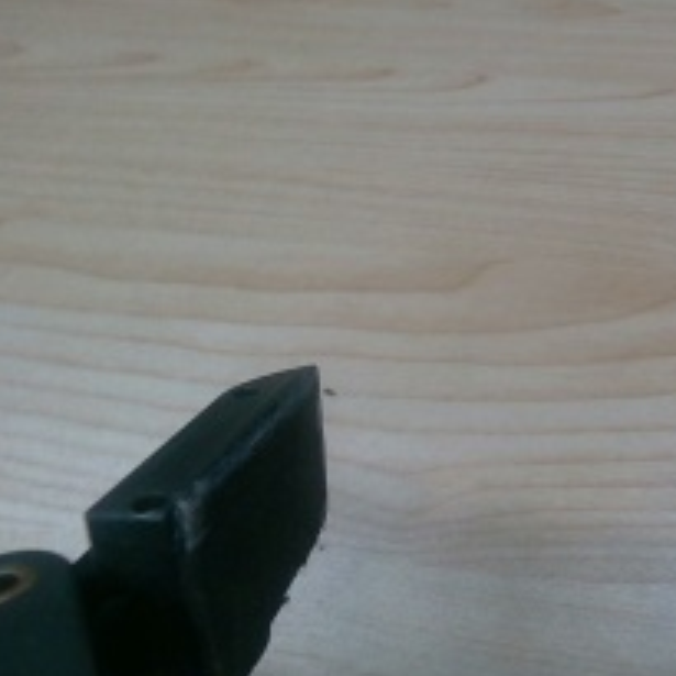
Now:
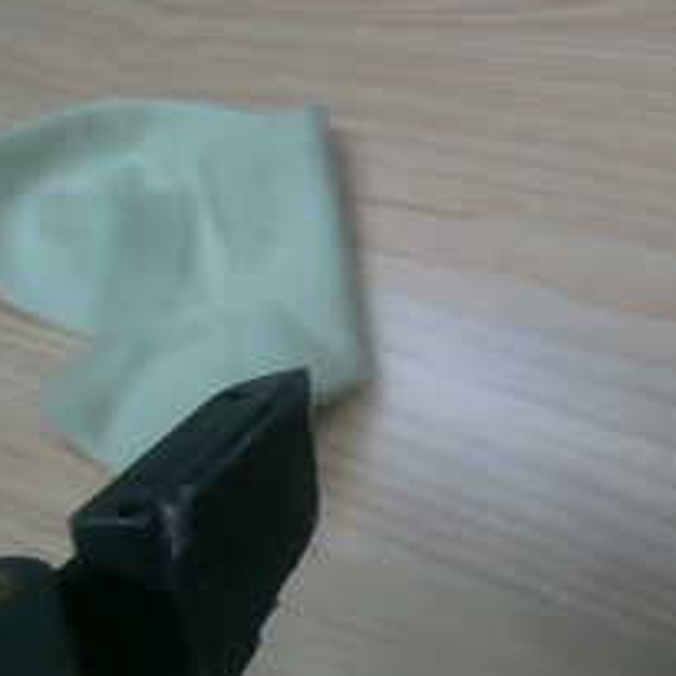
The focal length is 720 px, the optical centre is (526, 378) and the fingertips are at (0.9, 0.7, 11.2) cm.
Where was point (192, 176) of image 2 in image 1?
out of view
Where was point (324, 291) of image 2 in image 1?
out of view
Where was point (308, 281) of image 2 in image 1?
out of view
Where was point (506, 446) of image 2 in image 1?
out of view
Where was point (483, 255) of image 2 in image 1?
out of view
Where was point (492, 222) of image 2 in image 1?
[17, 225]
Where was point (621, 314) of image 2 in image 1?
[126, 284]
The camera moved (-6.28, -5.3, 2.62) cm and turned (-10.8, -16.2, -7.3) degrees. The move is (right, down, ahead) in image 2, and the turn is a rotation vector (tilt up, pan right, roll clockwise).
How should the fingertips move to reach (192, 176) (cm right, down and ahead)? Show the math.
Same point in image 1: out of view, so can't triangulate
Depth ≈ 20.5 cm
Right of the camera = (x − centre x) × depth / focal length = (192 − 526) × 20.5 / 720 = -9.5 cm
Down from the camera = (y − centre y) × depth / focal length = (176 − 378) × 20.5 / 720 = -5.8 cm
From the fingertips = (right, down, depth) − fingertips = (-9.5, -5.8, 20.5) − (0.9, 0.7, 11.2) = (-10.4, -6.5, 9.3) cm
Would closing now pinch that exact spot? no
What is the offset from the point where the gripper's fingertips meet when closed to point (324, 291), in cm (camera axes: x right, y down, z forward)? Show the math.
Same point in image 1: out of view, so can't triangulate
Depth ≈ 17.6 cm
Right of the camera = (x − centre x) × depth / focal length = (324 − 526) × 17.6 / 720 = -4.9 cm
Down from the camera = (y − centre y) × depth / focal length = (291 − 378) × 17.6 / 720 = -2.1 cm
From the fingertips = (right, down, depth) − fingertips = (-4.9, -2.1, 17.6) − (0.9, 0.7, 11.2) = (-5.8, -2.8, 6.4) cm
Would closing now pinch that exact spot? no
